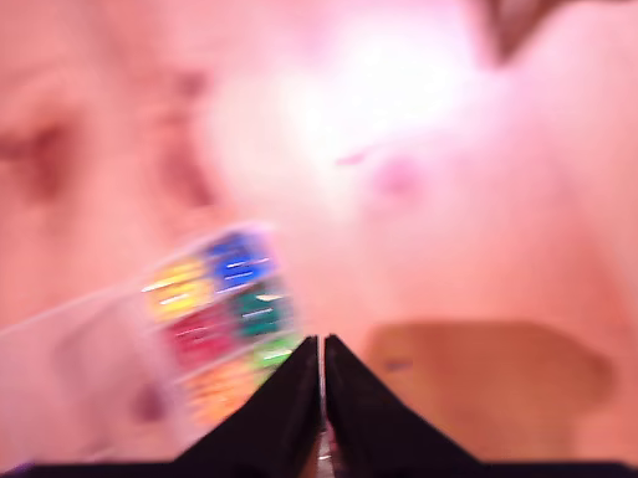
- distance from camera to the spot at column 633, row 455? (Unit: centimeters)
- about 22.6 cm
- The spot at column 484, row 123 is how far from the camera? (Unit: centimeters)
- about 22.9 cm
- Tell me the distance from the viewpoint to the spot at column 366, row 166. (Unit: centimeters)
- about 23.9 cm
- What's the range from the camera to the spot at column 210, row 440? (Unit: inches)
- about 3.4 in
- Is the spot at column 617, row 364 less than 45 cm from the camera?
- yes
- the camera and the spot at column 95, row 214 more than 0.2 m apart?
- yes
